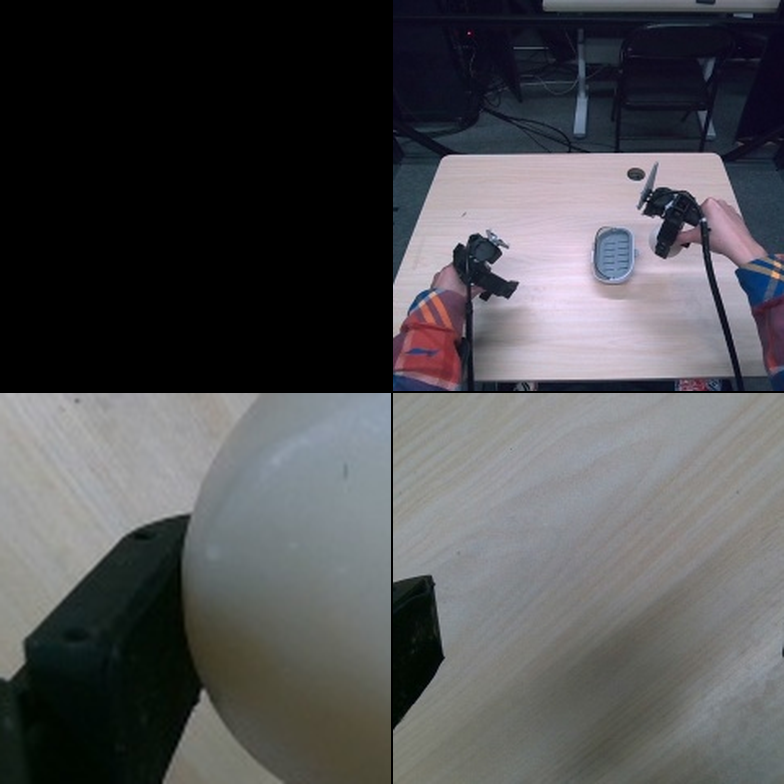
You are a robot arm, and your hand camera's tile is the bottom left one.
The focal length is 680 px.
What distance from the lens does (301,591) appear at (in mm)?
74

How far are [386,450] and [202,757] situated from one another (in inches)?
7.69

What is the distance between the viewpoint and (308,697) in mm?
79

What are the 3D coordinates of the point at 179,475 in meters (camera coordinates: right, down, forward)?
(-0.004, -0.034, 0.210)

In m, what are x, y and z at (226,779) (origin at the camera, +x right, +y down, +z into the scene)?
(0.012, 0.066, 0.248)

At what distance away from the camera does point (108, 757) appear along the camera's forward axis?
0.075 meters

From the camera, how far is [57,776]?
0.078 m

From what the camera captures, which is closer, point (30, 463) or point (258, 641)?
point (258, 641)

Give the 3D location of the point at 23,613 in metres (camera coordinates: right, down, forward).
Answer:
(-0.052, 0.007, 0.238)

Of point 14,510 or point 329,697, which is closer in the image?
point 329,697

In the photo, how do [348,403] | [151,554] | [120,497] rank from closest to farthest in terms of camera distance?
[348,403], [151,554], [120,497]

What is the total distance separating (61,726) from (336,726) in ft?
0.097

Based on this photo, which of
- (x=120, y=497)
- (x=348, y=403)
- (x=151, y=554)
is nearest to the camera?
(x=348, y=403)

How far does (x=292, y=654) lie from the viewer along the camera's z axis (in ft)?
0.255

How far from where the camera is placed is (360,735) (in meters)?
0.079

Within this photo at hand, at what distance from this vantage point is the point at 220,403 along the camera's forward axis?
0.199 m

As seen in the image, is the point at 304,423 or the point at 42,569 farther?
the point at 42,569

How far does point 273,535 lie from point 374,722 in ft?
0.082

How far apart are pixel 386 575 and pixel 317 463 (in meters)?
0.014

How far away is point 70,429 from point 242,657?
148mm

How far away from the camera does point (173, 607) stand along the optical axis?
3.41 inches

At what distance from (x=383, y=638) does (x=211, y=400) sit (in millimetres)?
140

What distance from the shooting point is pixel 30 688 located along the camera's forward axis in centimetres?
7.6
